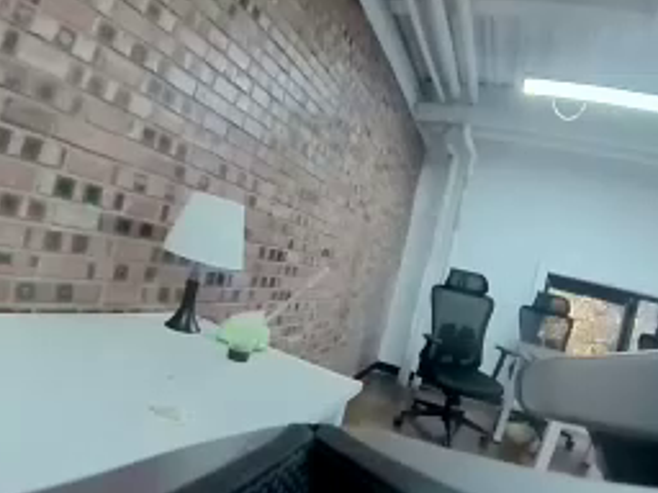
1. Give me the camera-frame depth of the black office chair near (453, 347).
roughly 2.681 metres
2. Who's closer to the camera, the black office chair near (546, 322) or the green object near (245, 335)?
the green object
